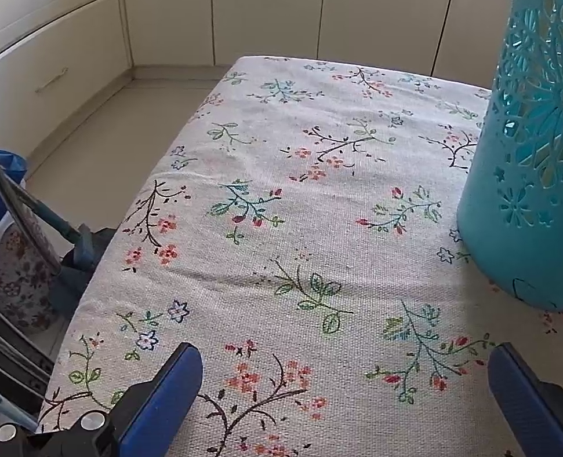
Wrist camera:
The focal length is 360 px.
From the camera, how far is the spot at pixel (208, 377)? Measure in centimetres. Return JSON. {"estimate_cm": 12.5}
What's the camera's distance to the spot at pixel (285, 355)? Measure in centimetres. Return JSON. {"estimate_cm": 13.1}
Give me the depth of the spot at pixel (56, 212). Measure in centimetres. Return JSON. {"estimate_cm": 82.3}
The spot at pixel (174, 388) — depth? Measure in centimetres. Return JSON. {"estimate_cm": 9.7}
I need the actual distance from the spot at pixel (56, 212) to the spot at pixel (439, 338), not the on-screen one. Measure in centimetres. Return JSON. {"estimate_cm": 96.9}
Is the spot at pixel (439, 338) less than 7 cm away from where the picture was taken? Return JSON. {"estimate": false}
